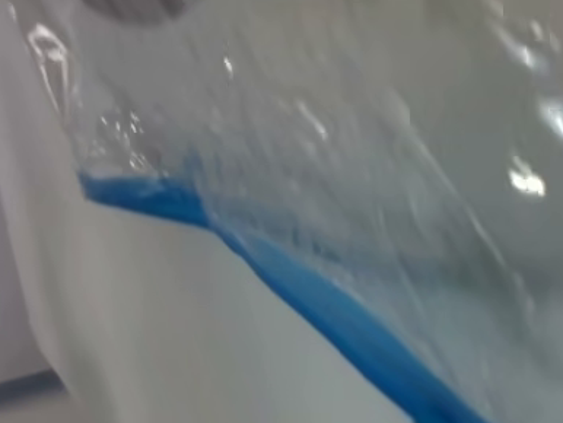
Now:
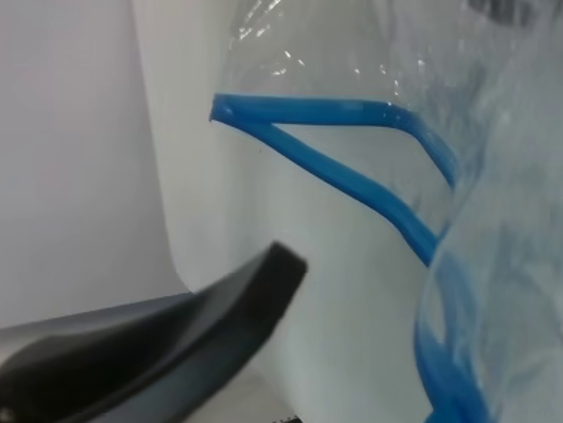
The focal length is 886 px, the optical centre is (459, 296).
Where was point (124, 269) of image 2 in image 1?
out of view
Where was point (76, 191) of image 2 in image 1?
out of view
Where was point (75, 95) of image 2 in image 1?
out of view
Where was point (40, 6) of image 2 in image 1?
out of view
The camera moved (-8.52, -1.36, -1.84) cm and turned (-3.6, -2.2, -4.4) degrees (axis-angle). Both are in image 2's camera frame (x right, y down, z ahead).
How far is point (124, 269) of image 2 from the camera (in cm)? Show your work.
In image 1: out of view, so can't triangulate
Estimated depth ≈ 98.5 cm
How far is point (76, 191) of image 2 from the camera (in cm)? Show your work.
In image 1: out of view, so can't triangulate
Estimated depth ≈ 90.3 cm
